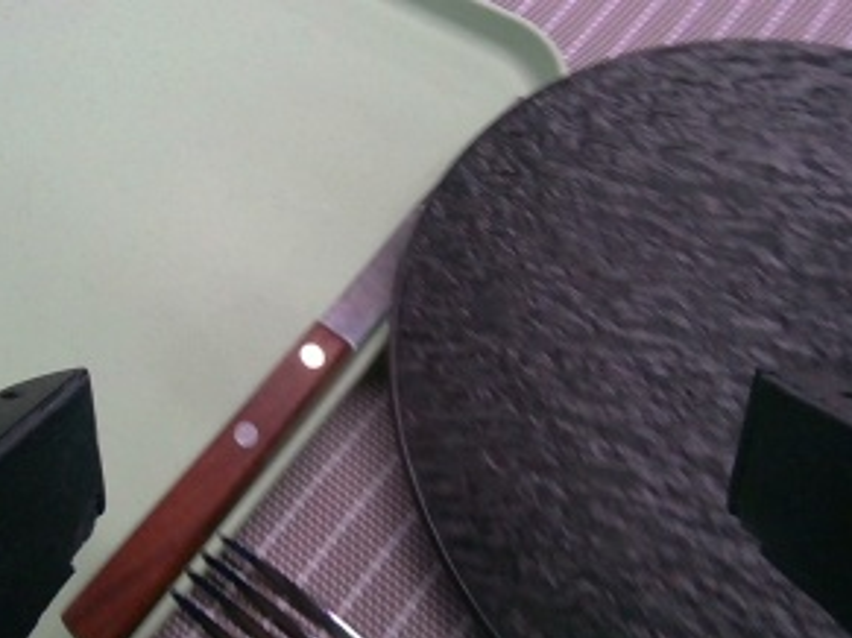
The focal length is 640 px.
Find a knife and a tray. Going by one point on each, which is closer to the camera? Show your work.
Knife: at (115, 601), depth ≈ 15.1 cm
Tray: at (60, 182), depth ≈ 21.3 cm
Compare the depths: 15.1 < 21.3
Closer to the camera: knife
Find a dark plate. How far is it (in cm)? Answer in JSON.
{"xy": [698, 226], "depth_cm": 18.3}
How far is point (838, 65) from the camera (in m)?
0.189
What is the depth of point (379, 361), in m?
0.184
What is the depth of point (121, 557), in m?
0.155
